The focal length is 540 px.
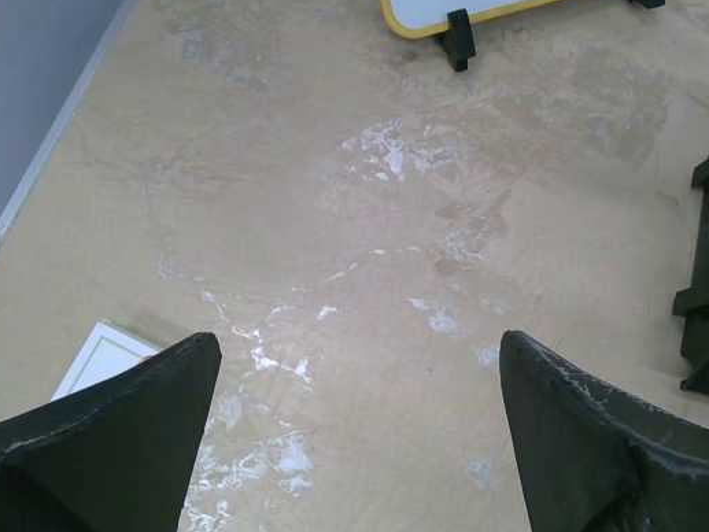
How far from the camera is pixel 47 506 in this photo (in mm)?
75

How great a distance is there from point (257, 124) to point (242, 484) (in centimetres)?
23.3

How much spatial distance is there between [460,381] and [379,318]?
0.208 ft

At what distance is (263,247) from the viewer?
1.155ft

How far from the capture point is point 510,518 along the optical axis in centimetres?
30.8

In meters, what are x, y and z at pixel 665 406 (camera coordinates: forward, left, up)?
(0.318, -0.193, -0.087)

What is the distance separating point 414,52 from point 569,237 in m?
0.172

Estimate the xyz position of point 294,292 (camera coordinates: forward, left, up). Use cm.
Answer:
(34.4, 3.8, -1.7)

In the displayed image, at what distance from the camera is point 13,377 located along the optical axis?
34.0cm

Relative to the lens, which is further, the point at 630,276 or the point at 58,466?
the point at 630,276

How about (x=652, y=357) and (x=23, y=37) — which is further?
(x=23, y=37)

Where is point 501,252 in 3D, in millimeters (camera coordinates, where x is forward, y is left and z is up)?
(344, -96, 9)

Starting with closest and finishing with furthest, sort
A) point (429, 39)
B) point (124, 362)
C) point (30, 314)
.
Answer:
point (124, 362)
point (30, 314)
point (429, 39)

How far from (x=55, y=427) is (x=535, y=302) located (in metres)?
0.299

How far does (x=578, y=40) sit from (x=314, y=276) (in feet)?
0.846

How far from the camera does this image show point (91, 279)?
1.156ft

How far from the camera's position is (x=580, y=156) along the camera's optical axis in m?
0.356

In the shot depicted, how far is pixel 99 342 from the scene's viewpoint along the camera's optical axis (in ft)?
1.009

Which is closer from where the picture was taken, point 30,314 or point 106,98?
point 30,314

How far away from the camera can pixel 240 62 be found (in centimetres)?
38.4

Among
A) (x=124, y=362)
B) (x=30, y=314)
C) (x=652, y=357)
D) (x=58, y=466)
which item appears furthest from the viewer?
(x=30, y=314)

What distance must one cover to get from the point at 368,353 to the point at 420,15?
22.2cm

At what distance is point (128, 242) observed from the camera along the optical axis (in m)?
0.357
